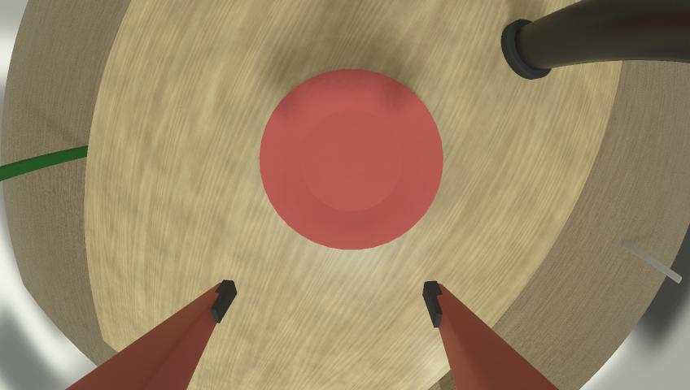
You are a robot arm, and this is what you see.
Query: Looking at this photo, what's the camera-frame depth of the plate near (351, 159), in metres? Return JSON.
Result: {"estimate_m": 0.326}
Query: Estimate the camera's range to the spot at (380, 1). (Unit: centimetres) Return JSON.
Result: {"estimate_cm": 27.1}
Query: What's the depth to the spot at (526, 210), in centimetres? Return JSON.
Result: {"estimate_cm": 34.0}
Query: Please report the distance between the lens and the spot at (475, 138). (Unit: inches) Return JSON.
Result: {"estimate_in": 12.4}
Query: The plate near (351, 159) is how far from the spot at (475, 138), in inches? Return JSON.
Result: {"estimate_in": 6.7}
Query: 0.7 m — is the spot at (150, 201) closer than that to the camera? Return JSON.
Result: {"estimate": true}
